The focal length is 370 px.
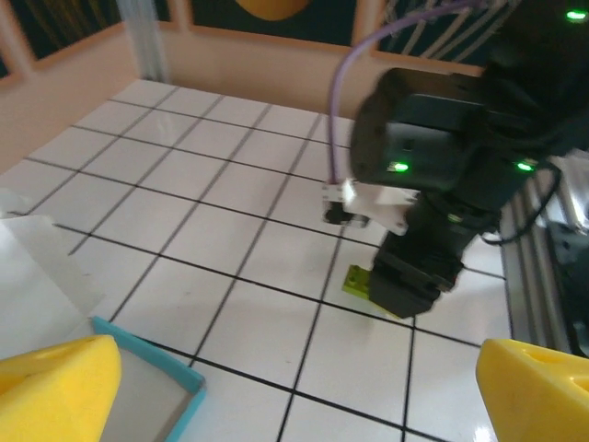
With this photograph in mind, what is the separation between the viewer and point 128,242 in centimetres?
44.8

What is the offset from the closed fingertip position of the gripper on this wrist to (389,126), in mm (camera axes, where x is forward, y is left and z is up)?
(112, -53, 89)

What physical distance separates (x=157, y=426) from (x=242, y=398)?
0.07 m

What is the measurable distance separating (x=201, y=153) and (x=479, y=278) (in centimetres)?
43.5

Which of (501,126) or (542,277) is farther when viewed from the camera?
(542,277)

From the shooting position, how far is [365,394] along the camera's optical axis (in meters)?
0.33

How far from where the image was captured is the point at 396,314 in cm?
33.0

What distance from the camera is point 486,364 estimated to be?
0.09 metres

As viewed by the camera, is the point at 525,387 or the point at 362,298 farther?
the point at 362,298

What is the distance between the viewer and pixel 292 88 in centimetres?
70.8

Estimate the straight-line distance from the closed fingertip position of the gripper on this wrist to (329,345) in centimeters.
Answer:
28.5

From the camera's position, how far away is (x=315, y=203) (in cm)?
50.8

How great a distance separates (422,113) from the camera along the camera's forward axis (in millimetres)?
203

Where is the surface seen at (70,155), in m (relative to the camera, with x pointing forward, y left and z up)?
(0.568, 0.350, 0.107)

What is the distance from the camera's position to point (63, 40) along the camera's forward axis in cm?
57.2

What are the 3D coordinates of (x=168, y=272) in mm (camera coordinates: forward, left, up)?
(418, 143, -56)

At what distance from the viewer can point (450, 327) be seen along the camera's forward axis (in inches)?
14.95

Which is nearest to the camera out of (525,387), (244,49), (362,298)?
(525,387)

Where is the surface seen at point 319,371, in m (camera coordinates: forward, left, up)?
(0.344, -0.026, -0.141)

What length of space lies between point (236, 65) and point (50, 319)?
1.875 feet

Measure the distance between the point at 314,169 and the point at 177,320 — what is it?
30.1cm

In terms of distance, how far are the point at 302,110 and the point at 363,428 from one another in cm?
53.9

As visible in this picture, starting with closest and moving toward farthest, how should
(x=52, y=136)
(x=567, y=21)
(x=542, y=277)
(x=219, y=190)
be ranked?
(x=567, y=21) < (x=542, y=277) < (x=219, y=190) < (x=52, y=136)

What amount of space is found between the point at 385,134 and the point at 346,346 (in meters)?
0.23

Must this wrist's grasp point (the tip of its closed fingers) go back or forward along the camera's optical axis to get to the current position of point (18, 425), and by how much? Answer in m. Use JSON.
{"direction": "back", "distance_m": 0.032}

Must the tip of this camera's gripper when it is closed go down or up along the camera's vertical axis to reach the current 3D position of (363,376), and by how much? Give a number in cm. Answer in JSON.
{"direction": "down", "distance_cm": 11.0}

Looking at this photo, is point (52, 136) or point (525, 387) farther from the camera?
point (52, 136)
